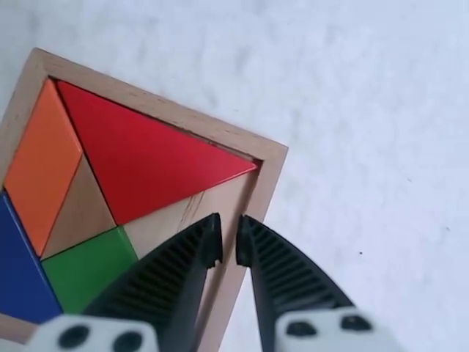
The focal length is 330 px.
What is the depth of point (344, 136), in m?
0.173
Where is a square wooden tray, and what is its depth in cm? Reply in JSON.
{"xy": [246, 194], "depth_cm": 16.5}
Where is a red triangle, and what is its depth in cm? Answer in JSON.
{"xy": [149, 165], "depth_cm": 15.6}
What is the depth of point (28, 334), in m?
0.150
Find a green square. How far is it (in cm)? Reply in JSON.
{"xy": [80, 271], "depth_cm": 15.3}
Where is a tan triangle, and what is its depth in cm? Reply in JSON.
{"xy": [83, 216], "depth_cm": 15.3}
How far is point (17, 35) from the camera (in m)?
0.152
